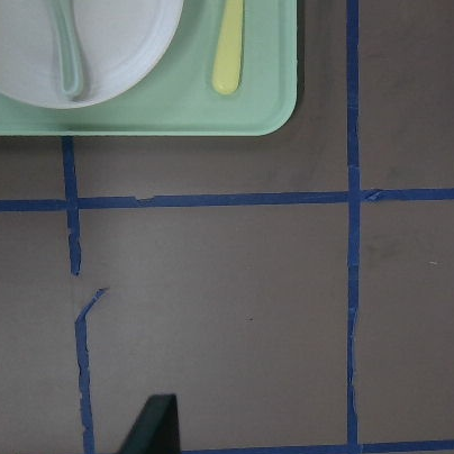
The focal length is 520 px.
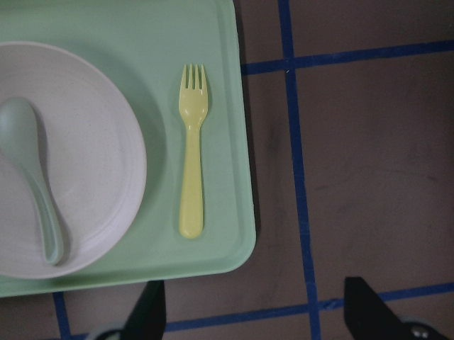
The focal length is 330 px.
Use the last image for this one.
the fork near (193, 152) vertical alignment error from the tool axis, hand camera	Up: 6.0 centimetres
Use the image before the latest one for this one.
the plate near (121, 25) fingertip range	37.3 centimetres
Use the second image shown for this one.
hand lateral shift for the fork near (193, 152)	Left: 4.5 centimetres
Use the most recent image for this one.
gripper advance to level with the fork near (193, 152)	14.7 centimetres
